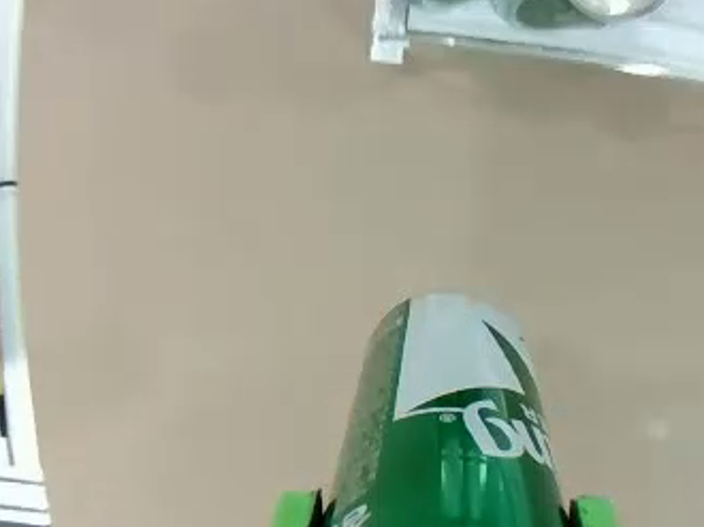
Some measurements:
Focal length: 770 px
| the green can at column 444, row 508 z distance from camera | 4.4 in |
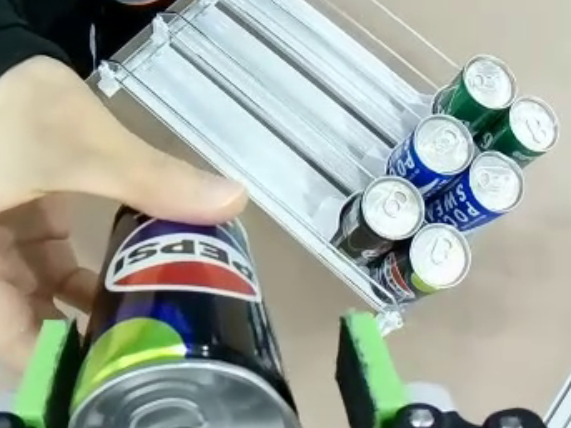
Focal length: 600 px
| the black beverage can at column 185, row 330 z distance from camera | 4.6 in |
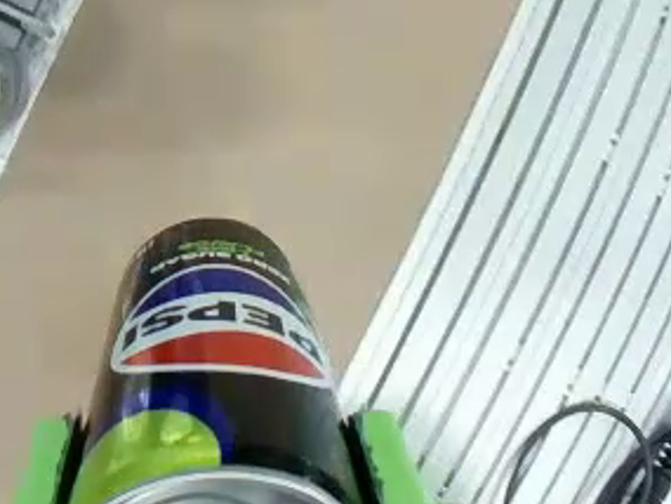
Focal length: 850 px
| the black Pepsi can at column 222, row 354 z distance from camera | 5.4 in |
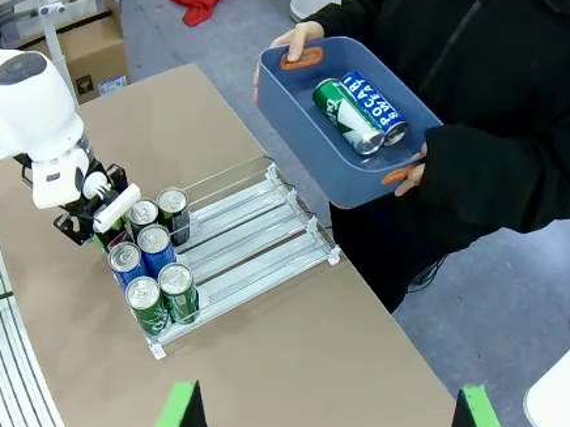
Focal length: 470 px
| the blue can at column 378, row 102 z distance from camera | 28.1 in |
